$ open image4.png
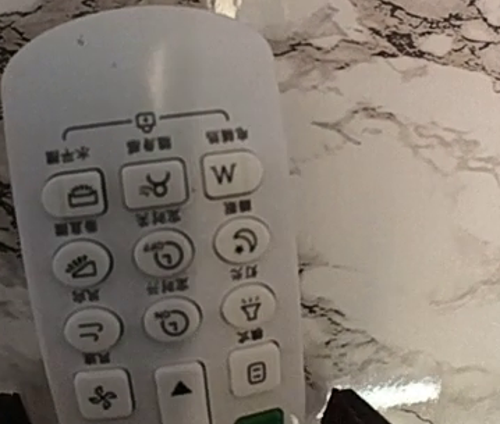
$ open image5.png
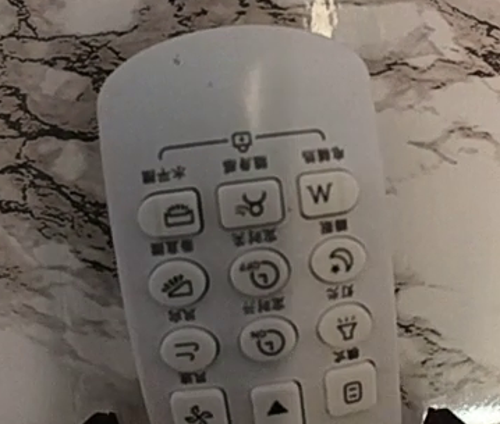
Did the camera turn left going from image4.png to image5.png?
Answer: yes
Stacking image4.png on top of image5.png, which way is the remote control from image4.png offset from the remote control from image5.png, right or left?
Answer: left
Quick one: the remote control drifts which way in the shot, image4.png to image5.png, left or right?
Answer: right
